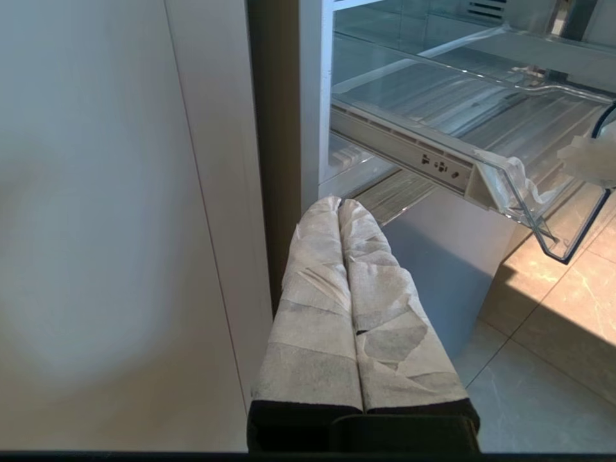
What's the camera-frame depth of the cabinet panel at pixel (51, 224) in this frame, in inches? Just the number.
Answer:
11.6
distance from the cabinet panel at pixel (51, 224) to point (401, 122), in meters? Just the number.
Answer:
0.330
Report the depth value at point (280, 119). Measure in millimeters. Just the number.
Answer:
411
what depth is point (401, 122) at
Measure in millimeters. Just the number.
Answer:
436
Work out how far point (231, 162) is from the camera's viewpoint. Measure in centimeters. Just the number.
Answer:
39.3
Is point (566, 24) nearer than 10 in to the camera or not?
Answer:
no
